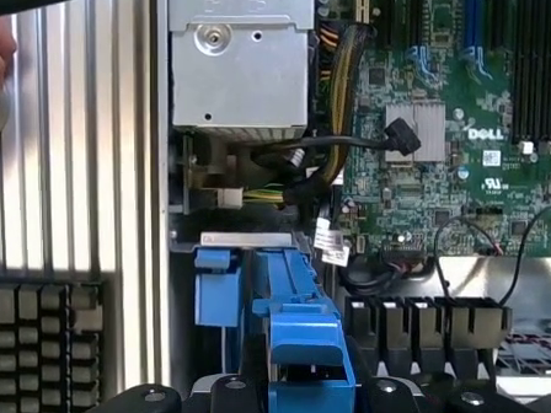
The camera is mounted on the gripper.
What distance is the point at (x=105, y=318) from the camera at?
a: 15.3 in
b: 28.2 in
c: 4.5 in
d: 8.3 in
a

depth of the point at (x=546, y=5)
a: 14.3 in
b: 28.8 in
a

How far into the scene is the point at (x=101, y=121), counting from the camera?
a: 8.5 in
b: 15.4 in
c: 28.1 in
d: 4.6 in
b

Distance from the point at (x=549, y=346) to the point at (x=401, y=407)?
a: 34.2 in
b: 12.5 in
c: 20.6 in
b

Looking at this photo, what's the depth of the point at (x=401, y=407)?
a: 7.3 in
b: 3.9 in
b

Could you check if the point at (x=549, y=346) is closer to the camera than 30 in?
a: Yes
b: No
a

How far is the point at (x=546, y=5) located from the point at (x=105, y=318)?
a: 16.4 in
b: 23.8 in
a

